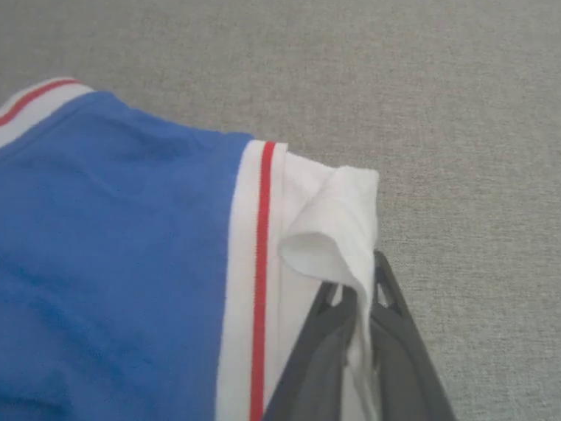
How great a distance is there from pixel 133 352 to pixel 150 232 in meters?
0.049

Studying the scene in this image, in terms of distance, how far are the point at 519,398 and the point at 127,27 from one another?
0.256 metres

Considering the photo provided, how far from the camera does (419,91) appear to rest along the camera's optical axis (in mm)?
187

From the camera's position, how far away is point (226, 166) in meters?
0.165

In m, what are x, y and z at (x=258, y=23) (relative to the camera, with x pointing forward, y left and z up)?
(0.209, 0.011, 0.103)

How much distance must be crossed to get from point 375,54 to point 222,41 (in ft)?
0.268

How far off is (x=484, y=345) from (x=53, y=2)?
28.1cm

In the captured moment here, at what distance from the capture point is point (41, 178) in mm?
169

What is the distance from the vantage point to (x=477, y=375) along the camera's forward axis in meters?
0.132

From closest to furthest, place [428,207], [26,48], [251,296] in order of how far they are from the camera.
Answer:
[251,296] < [428,207] < [26,48]

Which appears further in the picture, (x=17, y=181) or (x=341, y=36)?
(x=341, y=36)

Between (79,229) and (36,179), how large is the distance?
0.101ft

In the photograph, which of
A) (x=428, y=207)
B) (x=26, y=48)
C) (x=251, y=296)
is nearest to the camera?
(x=251, y=296)

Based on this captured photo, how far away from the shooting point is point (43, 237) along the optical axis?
0.514ft

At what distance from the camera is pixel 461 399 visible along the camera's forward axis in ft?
0.420

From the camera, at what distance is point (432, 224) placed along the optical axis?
0.159 meters

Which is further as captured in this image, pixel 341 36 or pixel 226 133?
pixel 341 36

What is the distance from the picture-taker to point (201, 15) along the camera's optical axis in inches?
8.38

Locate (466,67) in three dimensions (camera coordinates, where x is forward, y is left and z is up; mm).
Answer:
(196, -106, 83)

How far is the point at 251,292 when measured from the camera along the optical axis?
0.140 m

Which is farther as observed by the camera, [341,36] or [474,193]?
[341,36]

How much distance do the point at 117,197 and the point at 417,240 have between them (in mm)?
131

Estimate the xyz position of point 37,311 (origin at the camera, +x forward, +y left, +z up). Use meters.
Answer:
(0.141, 0.085, -0.036)
